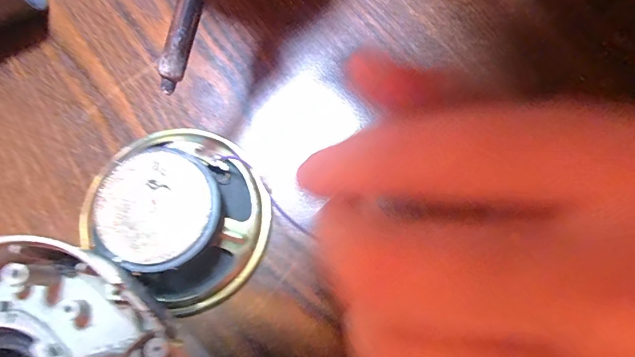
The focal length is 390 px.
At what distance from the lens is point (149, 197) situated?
0.452 ft

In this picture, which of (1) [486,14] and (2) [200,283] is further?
(1) [486,14]

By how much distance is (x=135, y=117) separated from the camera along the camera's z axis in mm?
172

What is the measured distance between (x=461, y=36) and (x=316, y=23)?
68 mm

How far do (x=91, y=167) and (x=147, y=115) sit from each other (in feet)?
0.104

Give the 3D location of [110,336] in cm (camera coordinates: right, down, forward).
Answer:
(-6.7, 5.1, 12.7)

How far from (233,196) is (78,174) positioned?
69 millimetres

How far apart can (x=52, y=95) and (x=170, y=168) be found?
82mm

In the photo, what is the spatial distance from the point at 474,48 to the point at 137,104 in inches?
6.03

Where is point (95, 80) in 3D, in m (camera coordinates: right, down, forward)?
(-0.100, -0.045, 0.178)

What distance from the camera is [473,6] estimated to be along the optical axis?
18.4 cm

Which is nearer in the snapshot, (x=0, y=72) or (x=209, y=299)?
(x=209, y=299)

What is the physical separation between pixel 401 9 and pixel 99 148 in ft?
0.494

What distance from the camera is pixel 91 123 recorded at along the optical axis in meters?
0.172

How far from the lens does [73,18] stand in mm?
188

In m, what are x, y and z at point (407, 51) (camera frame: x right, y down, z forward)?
(0.041, -0.058, 0.180)

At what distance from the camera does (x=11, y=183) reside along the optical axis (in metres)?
0.165

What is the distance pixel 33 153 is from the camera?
16.8 cm

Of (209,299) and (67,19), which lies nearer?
(209,299)

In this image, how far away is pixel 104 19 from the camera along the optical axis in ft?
0.618

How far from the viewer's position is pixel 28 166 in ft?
0.545
